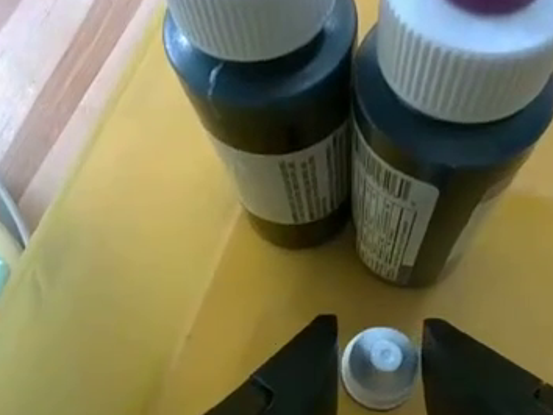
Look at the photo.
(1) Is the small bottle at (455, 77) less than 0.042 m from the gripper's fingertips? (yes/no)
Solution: No.
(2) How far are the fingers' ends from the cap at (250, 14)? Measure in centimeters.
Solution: approx 7.0 cm
